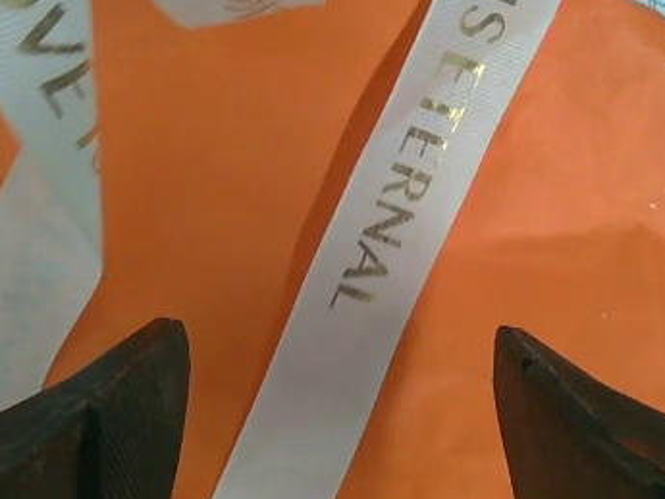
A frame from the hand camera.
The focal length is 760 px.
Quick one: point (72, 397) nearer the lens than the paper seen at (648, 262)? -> yes
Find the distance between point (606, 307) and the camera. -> 17.5 cm
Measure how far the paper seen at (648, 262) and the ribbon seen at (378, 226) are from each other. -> 6.6 cm
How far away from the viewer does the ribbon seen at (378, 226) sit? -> 16.4 cm
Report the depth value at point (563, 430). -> 10.0 cm
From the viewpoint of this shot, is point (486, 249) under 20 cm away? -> yes
